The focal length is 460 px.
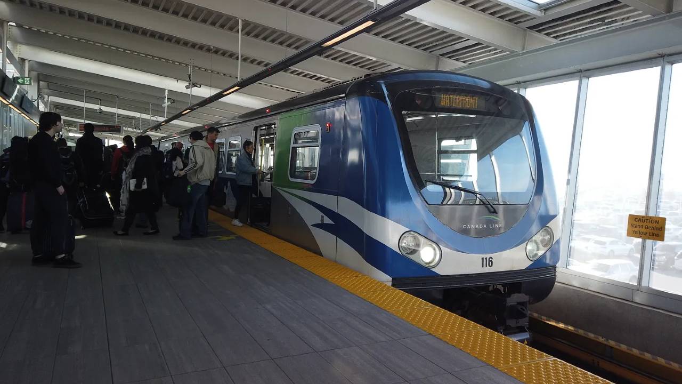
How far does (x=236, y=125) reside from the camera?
936cm

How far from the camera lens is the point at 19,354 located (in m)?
2.75

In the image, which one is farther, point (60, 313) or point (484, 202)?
point (484, 202)

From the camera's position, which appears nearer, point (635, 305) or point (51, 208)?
point (51, 208)

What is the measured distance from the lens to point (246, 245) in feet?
21.6

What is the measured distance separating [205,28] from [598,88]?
8423mm

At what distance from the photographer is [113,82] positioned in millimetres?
17891

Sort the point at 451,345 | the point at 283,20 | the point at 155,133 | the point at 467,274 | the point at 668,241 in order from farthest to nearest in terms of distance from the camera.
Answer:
the point at 155,133 > the point at 283,20 > the point at 668,241 > the point at 467,274 > the point at 451,345

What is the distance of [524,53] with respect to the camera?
8.23 meters

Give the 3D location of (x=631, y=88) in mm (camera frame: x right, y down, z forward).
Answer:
(4480, -1592, 7062)

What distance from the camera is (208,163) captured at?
6887 millimetres

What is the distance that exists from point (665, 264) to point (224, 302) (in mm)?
6114

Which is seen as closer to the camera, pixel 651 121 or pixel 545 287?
pixel 545 287

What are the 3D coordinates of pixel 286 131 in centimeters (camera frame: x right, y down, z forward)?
(-79, -88, 669)

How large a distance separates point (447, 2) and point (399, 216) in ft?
17.6

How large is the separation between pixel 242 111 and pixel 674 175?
19022 millimetres

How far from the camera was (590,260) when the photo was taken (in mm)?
7527

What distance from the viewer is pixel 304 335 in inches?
128

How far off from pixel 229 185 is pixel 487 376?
792 centimetres

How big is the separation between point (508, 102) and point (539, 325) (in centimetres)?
335

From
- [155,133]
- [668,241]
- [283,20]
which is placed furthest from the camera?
[155,133]

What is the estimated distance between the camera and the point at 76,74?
1683cm

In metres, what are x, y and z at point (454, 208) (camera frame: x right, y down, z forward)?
(1.10, 0.16, 4.44)
